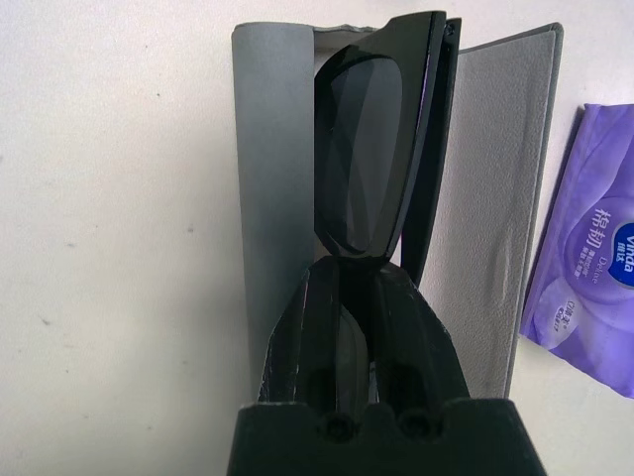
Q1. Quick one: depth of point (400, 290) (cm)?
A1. 9.9 cm

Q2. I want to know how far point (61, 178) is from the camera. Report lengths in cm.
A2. 12.3 cm

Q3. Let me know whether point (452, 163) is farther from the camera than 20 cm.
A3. no

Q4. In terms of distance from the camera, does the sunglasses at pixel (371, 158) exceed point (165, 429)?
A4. no

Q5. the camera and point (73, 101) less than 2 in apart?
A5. no

